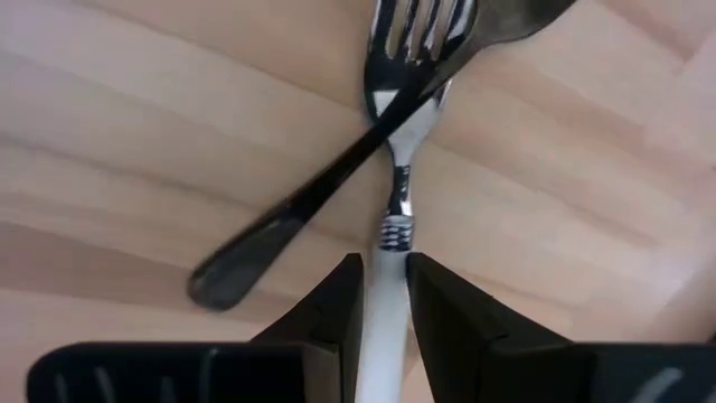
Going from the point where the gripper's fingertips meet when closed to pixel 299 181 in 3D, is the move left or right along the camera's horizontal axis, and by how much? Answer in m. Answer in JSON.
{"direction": "left", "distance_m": 0.027}

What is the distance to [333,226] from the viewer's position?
11.3 cm

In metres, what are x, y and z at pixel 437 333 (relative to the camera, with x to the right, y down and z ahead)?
(0.019, 0.031, 0.086)

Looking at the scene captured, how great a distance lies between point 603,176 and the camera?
0.116 meters

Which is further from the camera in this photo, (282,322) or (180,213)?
(180,213)

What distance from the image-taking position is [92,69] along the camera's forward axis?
90 mm

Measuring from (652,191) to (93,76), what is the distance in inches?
6.72

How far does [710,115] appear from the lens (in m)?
0.110

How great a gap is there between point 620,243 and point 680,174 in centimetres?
2.9

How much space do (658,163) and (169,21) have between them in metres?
0.150

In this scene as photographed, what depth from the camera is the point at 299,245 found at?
115 millimetres

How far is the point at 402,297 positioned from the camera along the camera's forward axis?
0.118 metres

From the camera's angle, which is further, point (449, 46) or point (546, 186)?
point (546, 186)

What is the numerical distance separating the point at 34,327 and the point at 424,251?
132 mm

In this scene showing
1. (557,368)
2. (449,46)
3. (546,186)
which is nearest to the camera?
(557,368)

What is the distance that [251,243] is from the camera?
0.366ft

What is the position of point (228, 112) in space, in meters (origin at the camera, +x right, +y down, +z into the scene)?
(-0.034, -0.024, 0.097)

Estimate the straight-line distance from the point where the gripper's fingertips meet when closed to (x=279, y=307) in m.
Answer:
0.043

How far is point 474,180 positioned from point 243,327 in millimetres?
93

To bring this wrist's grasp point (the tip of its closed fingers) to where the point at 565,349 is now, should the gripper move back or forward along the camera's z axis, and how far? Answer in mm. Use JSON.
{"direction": "back", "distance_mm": 66}

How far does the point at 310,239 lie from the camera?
0.114 m

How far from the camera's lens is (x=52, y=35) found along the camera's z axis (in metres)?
0.086

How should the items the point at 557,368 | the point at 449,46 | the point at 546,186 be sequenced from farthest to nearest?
the point at 546,186, the point at 449,46, the point at 557,368

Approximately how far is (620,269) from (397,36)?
0.116m

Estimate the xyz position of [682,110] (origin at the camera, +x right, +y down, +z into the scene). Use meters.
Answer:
(0.100, -0.028, 0.109)

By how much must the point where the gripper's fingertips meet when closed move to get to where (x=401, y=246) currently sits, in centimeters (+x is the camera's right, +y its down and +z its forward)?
(0.3, -0.5, 0.2)

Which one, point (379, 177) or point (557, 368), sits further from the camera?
point (379, 177)
